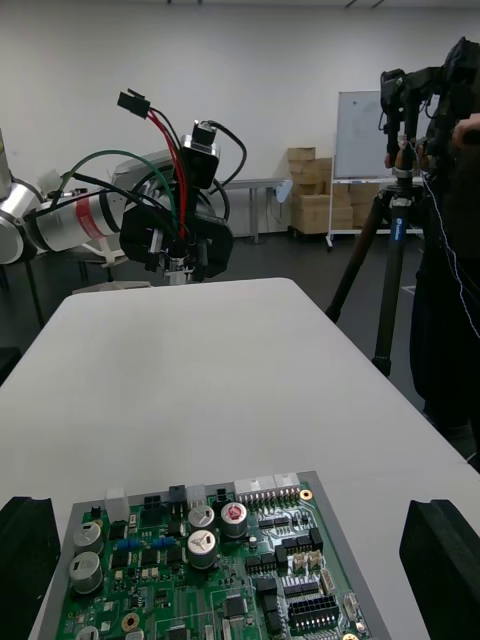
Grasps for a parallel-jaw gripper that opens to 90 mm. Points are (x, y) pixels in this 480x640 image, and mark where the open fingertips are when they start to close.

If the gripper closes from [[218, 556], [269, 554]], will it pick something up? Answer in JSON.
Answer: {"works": false, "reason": "finger_hits_object"}

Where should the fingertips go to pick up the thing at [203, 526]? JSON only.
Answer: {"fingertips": [[172, 545], [264, 533]]}

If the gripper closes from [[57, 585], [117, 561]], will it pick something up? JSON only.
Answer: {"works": true}

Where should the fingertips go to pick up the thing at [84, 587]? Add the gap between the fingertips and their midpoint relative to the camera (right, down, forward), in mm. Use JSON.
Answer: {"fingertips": [[49, 578], [127, 578]], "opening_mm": 49, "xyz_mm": [-90, 158, 239]}

